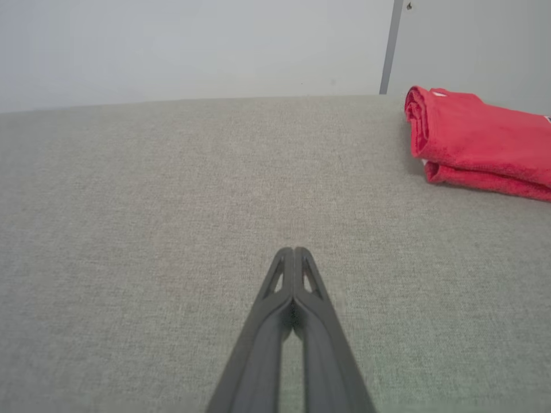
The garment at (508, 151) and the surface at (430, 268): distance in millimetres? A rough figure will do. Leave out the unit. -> 130
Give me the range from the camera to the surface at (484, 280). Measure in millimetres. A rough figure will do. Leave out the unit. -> 170
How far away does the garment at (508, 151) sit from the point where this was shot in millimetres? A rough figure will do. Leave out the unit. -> 218
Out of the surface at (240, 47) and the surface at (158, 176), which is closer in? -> surface at (158, 176)
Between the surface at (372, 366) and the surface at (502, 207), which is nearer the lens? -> surface at (372, 366)
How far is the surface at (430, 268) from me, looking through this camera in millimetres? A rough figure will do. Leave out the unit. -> 178
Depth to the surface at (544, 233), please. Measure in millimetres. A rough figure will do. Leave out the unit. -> 195
